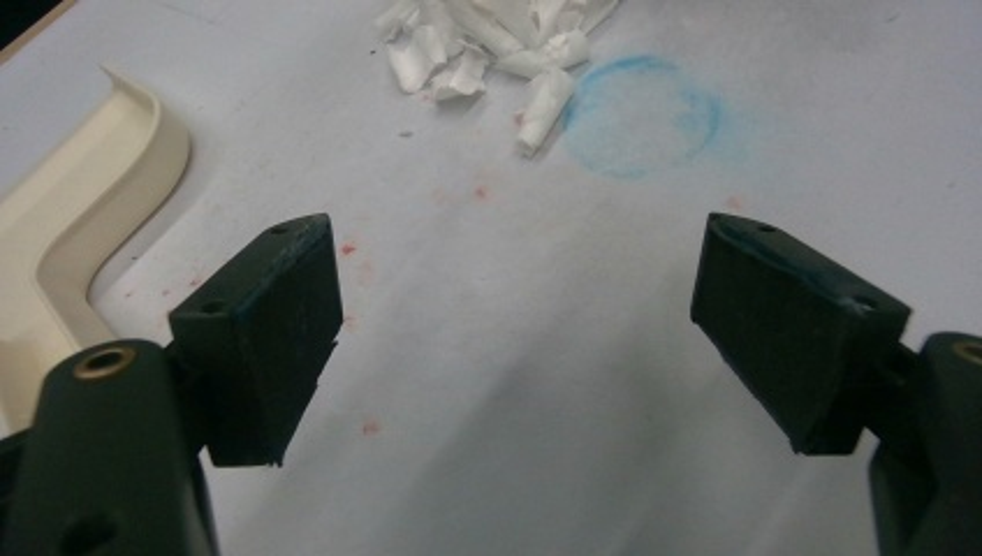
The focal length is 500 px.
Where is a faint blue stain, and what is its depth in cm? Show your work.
Position in the image: (642, 116)
Edges: (563, 116), (721, 116)
Apparent size = 721 - 563 = 158 px
Physical size ≈ 4.6 cm
Depth = focal length · physical size / apparent size = 500 · 4.6 / 158 = 14.6 cm
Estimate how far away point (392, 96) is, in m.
0.19
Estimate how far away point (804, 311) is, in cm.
7.2
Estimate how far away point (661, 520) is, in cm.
10.0
